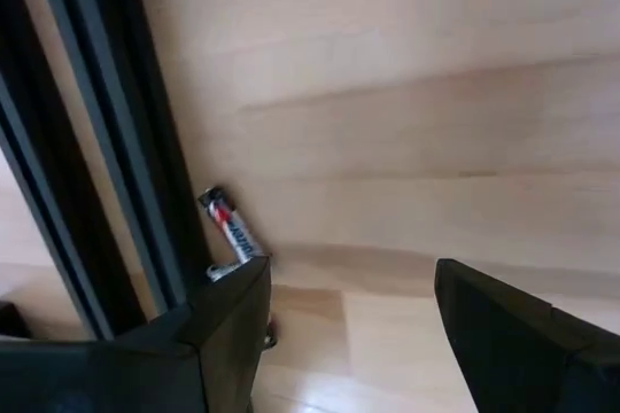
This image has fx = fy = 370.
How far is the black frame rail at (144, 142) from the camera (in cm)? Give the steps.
Actual size ≈ 2.8 cm
Edges: (104, 156), (174, 132)
Apparent size = √((174 - 104)² + (156 - 132)²) = 74 px
Depth = focal length · actual size / apparent size = 370 · 2.8 / 74 = 14.0 cm
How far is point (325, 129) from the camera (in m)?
0.127
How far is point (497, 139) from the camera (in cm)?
11.1
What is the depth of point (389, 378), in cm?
16.3
